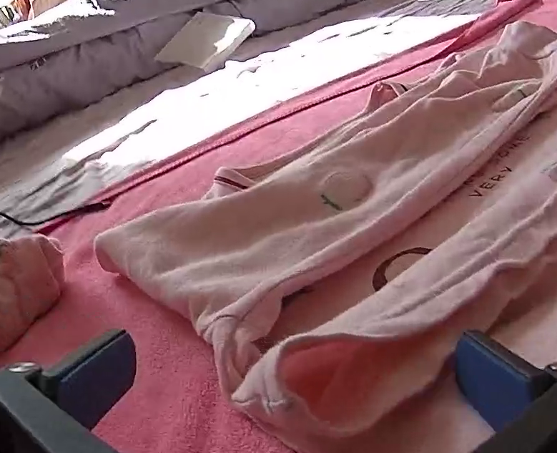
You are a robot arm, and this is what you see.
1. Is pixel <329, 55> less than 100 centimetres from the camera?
yes
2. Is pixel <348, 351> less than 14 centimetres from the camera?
no
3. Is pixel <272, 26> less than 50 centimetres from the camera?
no
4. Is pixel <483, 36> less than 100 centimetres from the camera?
yes
